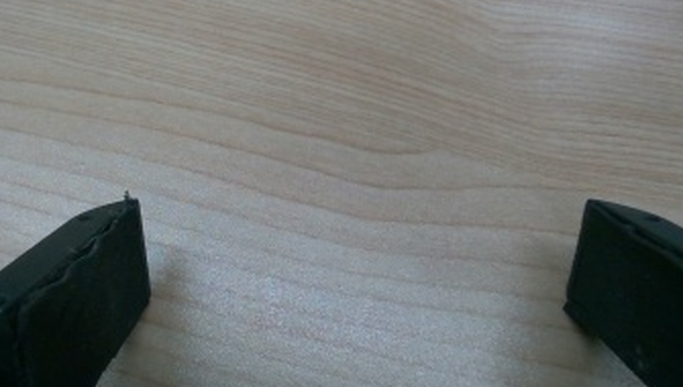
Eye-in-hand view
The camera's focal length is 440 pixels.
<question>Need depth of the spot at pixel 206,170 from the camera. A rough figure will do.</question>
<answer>11 centimetres</answer>
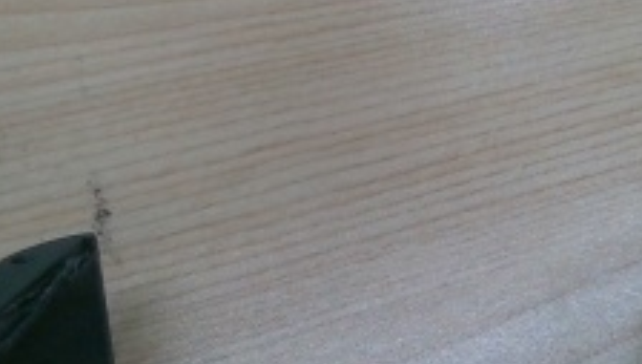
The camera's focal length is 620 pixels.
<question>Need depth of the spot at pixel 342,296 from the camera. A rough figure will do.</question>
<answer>11 centimetres</answer>
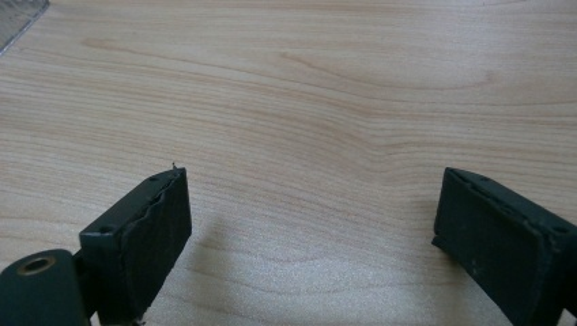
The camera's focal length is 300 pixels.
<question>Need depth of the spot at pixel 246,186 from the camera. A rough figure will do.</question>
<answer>11 centimetres</answer>
